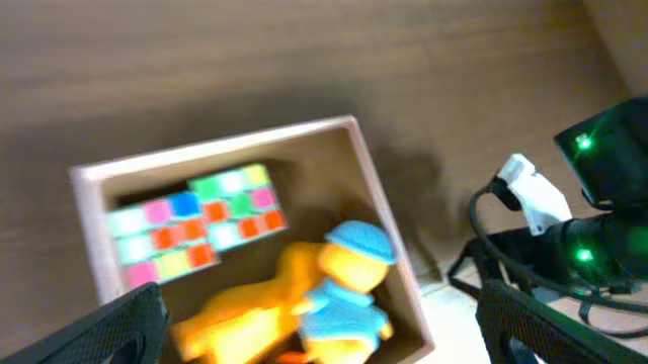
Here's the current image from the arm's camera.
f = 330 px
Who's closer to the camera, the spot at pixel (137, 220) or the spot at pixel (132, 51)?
The spot at pixel (137, 220).
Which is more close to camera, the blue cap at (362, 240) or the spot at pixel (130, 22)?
The blue cap at (362, 240).
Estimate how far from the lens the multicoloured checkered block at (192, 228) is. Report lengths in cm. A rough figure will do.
24 centimetres.
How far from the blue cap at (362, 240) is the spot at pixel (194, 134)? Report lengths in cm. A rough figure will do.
19 centimetres.
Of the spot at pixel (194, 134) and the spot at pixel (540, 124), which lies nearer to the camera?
The spot at pixel (194, 134).
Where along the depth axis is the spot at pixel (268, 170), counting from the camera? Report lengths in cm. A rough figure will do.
32 centimetres.
